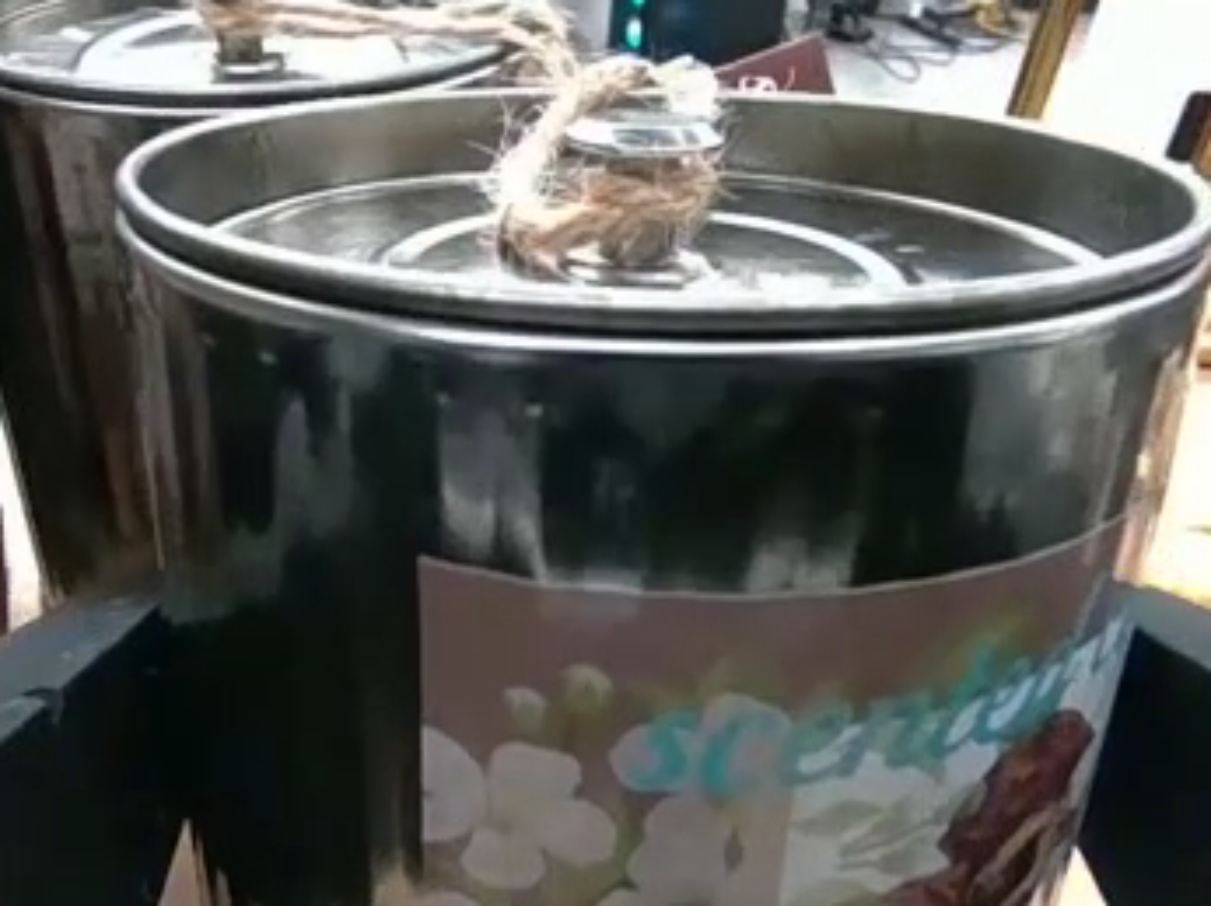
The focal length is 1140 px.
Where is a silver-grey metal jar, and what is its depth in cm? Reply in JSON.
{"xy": [565, 498], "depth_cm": 6.0}
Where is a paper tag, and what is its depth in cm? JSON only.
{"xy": [754, 781], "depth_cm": 6.5}
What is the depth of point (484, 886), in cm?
7.0
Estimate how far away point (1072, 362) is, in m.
0.060
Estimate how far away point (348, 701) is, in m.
0.069
